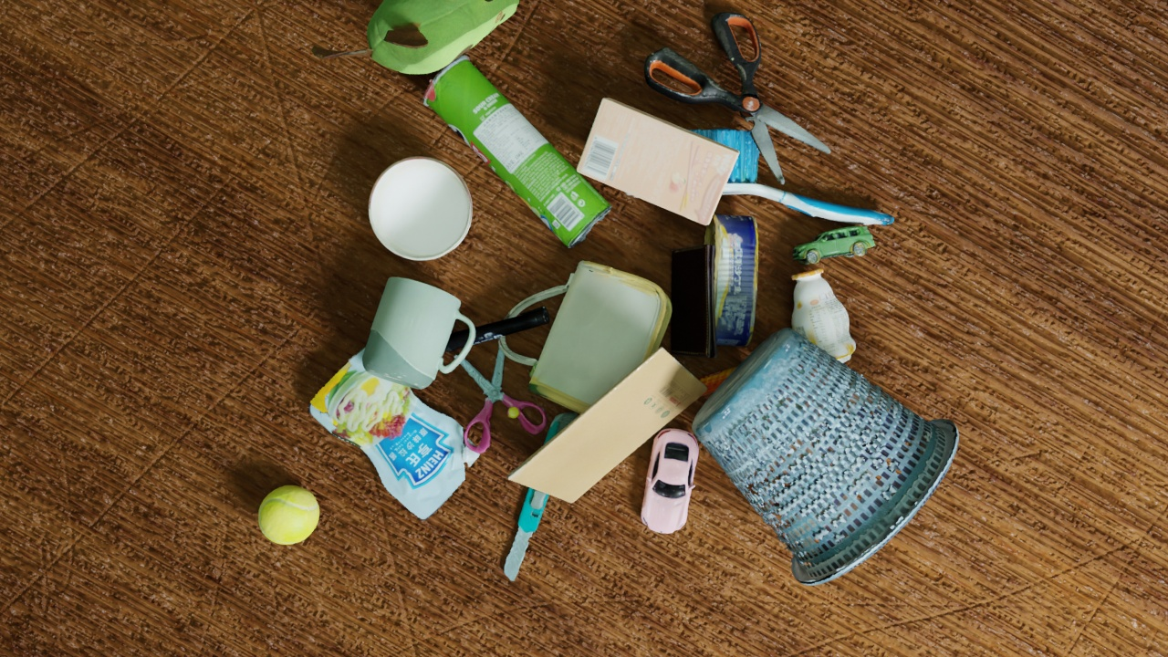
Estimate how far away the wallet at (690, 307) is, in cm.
92.6
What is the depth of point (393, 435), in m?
0.940
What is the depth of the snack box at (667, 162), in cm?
90.1
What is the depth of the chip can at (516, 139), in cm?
93.3
